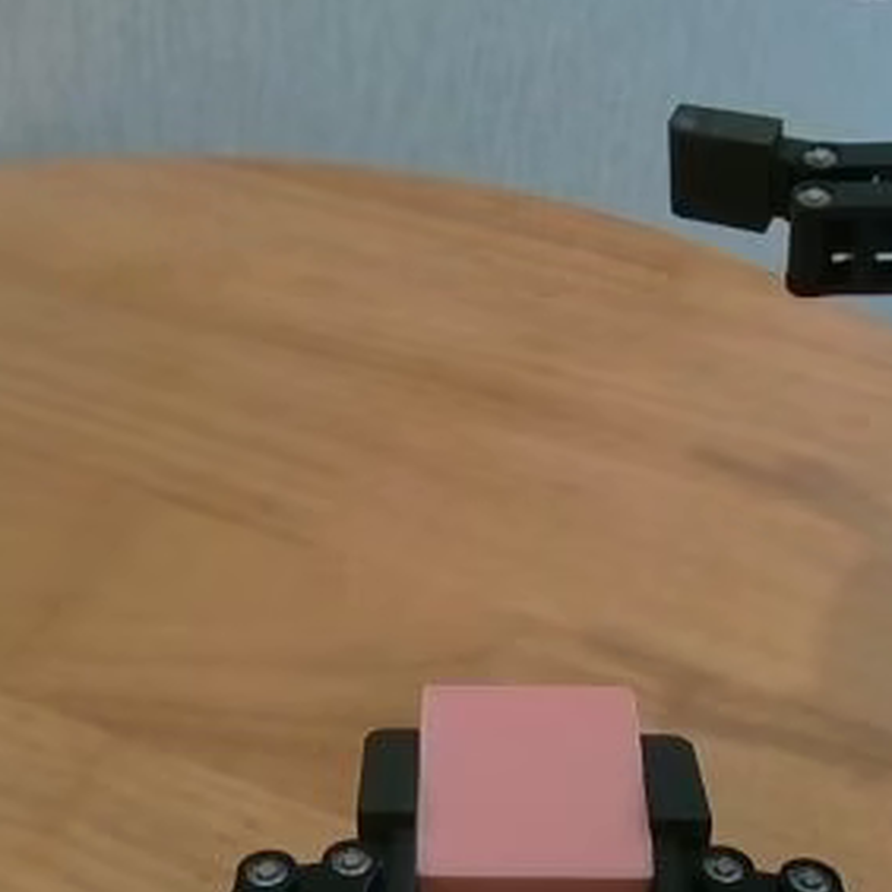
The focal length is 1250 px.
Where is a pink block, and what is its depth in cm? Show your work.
Pixel: (532, 798)
Edges: (419, 835), (646, 835)
Apparent span = 646 − 419 = 227 px
Real span ≈ 2.9 cm
Distance = focal length × real span ÷ apparent span = 1250 × 2.9 ÷ 227 = 16.0 cm
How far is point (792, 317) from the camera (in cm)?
45.3
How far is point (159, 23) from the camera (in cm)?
52.2
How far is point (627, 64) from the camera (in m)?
0.749
